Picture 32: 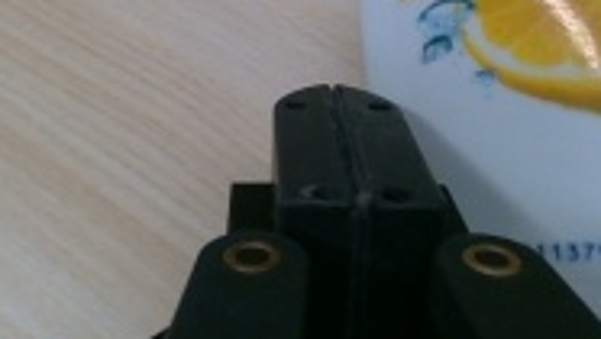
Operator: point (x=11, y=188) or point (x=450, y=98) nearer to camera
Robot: Point (x=450, y=98).
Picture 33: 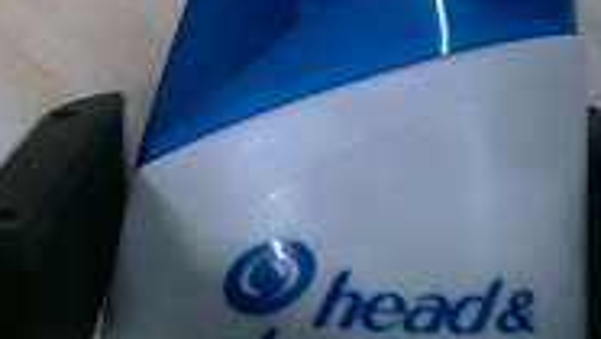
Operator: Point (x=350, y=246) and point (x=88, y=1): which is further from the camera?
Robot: Point (x=88, y=1).
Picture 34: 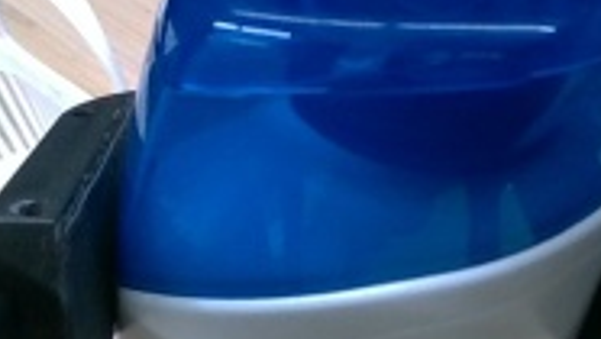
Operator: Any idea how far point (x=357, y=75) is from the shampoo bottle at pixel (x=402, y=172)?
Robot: 0.4 inches.
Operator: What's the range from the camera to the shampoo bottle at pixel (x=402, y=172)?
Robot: 2.5 inches.
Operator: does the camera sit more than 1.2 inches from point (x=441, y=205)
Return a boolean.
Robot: True
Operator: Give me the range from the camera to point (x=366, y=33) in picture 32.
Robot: 5.1 inches.
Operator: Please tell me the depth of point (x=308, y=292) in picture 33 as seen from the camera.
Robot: 2.6 inches.
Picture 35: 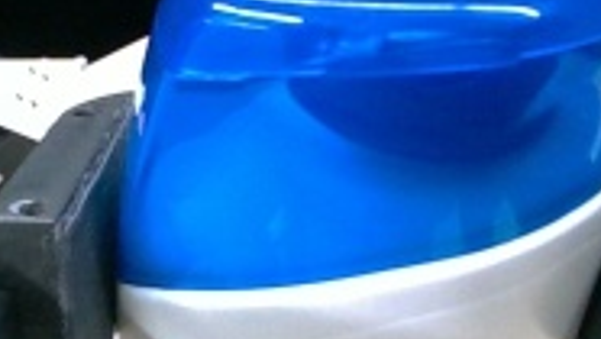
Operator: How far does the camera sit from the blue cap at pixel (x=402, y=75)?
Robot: 2.3 inches.
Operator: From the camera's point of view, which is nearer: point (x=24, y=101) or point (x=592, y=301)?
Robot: Point (x=592, y=301).
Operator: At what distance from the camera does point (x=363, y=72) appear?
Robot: 2.3 inches.
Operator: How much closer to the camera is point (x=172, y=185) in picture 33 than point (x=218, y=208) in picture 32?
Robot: 2.3 inches.
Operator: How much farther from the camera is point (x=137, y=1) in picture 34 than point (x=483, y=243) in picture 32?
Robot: 14.8 inches.
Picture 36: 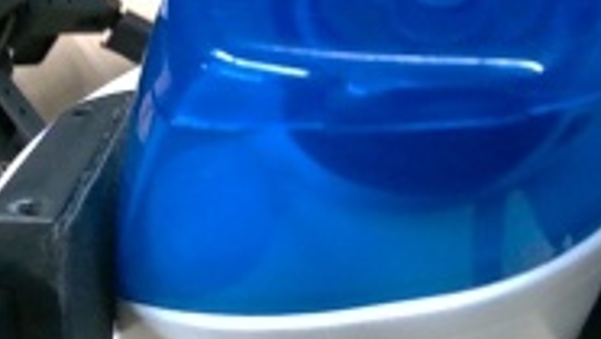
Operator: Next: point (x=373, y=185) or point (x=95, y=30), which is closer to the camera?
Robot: Point (x=373, y=185).
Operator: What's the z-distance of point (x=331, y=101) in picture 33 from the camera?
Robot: 2.6 inches.
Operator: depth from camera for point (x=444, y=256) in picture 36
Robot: 2.6 inches.
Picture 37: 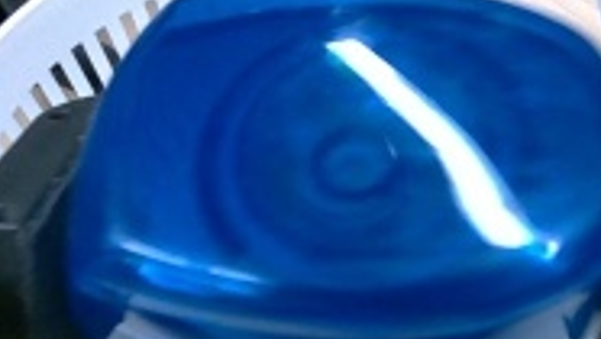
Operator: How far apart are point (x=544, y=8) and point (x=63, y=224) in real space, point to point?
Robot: 10.1 inches.
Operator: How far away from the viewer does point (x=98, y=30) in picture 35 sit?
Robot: 43.9 inches.
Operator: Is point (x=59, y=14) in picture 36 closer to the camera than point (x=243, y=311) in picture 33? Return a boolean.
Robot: False
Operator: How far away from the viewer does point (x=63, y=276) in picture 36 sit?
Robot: 2.7 inches.
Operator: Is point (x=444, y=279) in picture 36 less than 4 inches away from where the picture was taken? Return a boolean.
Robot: True
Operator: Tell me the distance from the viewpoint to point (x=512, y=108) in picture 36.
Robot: 2.3 inches.
